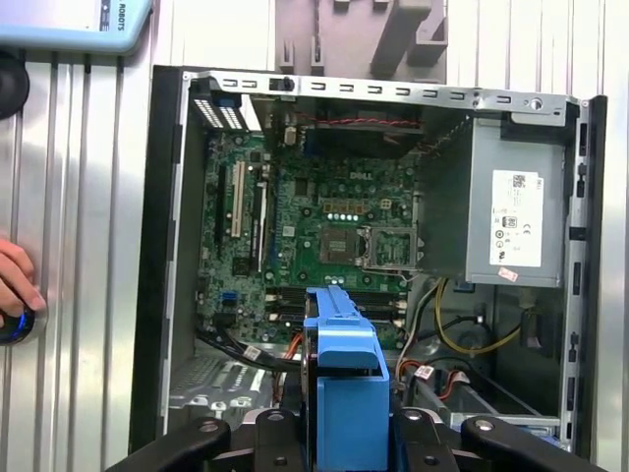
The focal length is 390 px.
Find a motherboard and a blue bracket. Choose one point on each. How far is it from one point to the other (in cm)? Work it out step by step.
Motherboard: at (296, 218), depth ~ 45.6 cm
Blue bracket: at (352, 402), depth ~ 11.4 cm
Gap across the image ~ 7.9 cm
Depth gap = 45.6 - 11.4 = 34.2 cm
Distance = sqrt(gap across the image**2 + depth gap**2) = sqrt(7.9**2 + 34.2**2) = 35.1 cm
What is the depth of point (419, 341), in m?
0.460
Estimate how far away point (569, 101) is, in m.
0.308
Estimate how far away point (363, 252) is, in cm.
45.5
